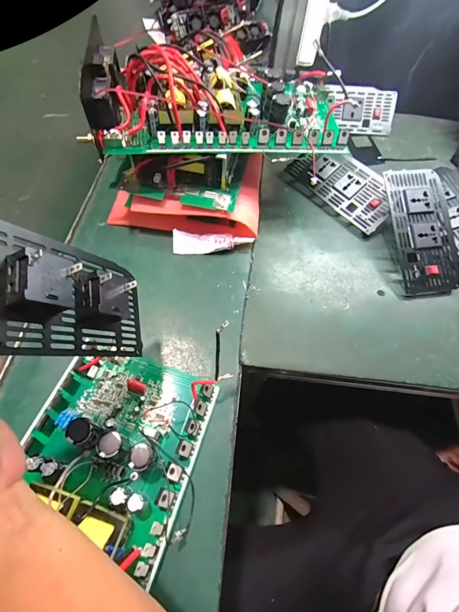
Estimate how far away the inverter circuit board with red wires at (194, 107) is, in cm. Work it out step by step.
Edges: (81, 100), (343, 136)
Physical span ≈ 37.8 cm
Apparent span = √((343 − 81)² + (136 − 100)²) = 264 px
Focal length ≈ 300 px
Distance from the camera = focal length × physical span / apparent span = 300 × 37.8 / 264 = 43.0 cm
